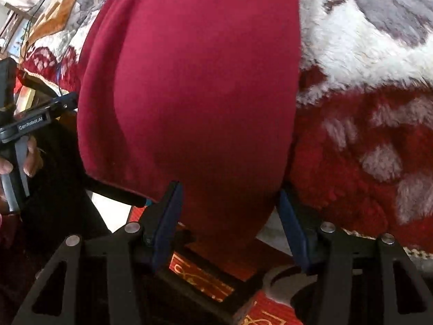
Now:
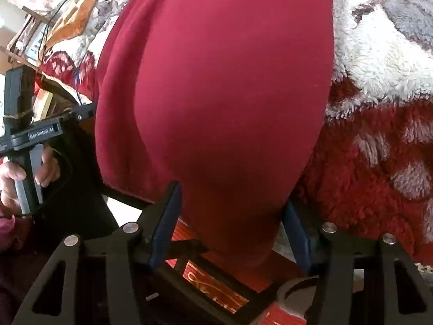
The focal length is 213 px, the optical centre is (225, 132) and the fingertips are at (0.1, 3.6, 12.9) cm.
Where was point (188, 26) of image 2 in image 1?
[166, 21]
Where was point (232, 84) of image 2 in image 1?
[206, 75]
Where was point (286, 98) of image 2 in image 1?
[256, 86]
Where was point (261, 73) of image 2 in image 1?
[233, 63]
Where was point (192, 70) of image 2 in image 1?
[169, 63]
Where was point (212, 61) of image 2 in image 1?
[187, 54]
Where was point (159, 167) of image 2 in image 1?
[140, 158]
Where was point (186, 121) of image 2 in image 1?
[165, 112]
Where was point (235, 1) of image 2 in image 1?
out of view
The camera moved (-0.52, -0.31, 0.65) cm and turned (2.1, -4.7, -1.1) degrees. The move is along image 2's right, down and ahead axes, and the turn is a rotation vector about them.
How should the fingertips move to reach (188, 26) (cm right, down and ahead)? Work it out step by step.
In image 1: (166, 21)
Lens distortion: too large to triangulate
Depth by eye ~ 16.0 cm
Right of the camera ~ -3.1 cm
Down from the camera ~ -8.8 cm
From the fingertips = (right, down, depth) - fingertips = (-3.1, -8.8, 16.0) - (0.1, 3.6, 12.9) = (-3.2, -12.4, 3.1) cm
Between the fingers? no
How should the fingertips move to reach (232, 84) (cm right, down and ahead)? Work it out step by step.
In image 1: (206, 75)
Lens distortion: small
With the camera's turn undone = (206, 75) rotated by (-2.1, 4.7, 1.1) degrees = (225, 83)
Disparity in x = 225 - 232 = -7 px, too small to triangulate
Depth by eye ~ 12.6 cm
Right of the camera = (x - centre x) * depth / focal length = (232 - 225) * 12.6 / 213 = 0.4 cm
Down from the camera = (y - centre y) * depth / focal length = (84 - 132) * 12.6 / 213 = -2.8 cm
From the fingertips = (right, down, depth) - fingertips = (0.4, -2.8, 12.6) - (0.1, 3.6, 12.9) = (0.3, -6.4, -0.3) cm
Between the fingers? no
